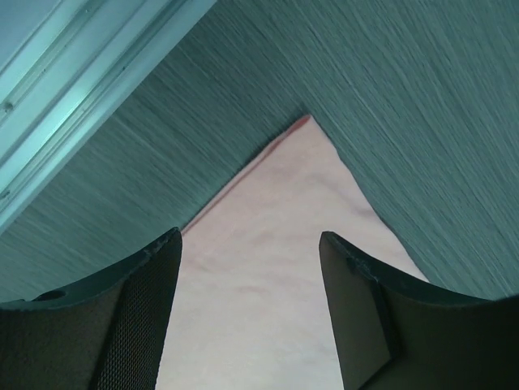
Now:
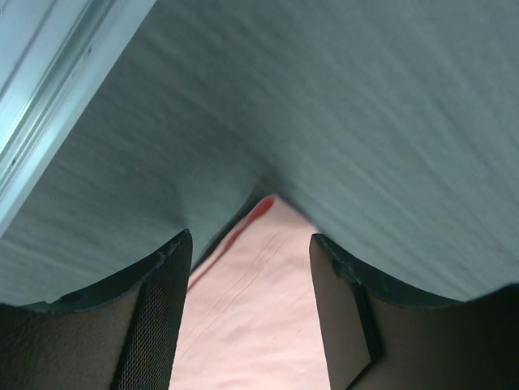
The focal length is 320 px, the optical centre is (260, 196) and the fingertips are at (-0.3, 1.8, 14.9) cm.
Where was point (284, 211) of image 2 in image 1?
[316, 132]
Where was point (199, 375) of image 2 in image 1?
[226, 273]
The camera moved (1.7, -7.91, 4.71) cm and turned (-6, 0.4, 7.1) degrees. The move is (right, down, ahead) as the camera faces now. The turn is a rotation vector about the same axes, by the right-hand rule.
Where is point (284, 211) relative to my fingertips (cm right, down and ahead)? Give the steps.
Same point in image 1: (316, 132)
Lens distortion: small
Corrected for the turn = (316, 132) rotated by (6, -0.4, -7.1) degrees = (305, 90)
Shift in y = 90 - 211 = -121 px
Pixels from centre = 90 - 196 = -106 px
Depth = (focal length × move down - pixels from centre × move ahead) / shift = (320 × (-7.91) - (-106) × 4.71) / (-121) = (-2531.2 - (-499.26)) / (-121) = -2031.94 / (-121) = 16.8 cm
Right of the camera = (x - centre x) × depth / focal length = (284 - 260) × 16.8 / 320 = 1.3 cm
Down from the camera = (y - centre y) × depth / focal length = (211 - 196) × 16.8 / 320 = 0.8 cm
Offset = (right, down, depth) - fingertips = (1.3, 0.8, 16.8) - (-0.3, 1.8, 14.9) = (1.6, -1.0, 1.9) cm
If I closed now, would that point be between the fingertips? no
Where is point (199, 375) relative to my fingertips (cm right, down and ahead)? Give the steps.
Same point in image 1: (226, 273)
Lens distortion: small
Corrected for the turn = (226, 273) rotated by (6, -0.4, -7.1) degrees = (232, 242)
Shift in y = 242 - 375 = -133 px
Pixels from centre = 242 - 196 = 46 px
Depth = (focal length × move down - pixels from centre × move ahead) / shift = (320 × (-7.91) - 46 × 4.71) / (-133) = (-2531.2 - 216.66) / (-133) = -2747.86 / (-133) = 20.7 cm
Right of the camera = (x - centre x) × depth / focal length = (199 - 260) × 20.7 / 320 = -3.9 cm
Down from the camera = (y - centre y) × depth / focal length = (375 - 196) × 20.7 / 320 = 11.6 cm
Offset = (right, down, depth) - fingertips = (-3.9, 11.6, 20.7) - (-0.3, 1.8, 14.9) = (-3.6, 9.8, 5.8) cm
If I closed now, would that point be between the fingertips? no
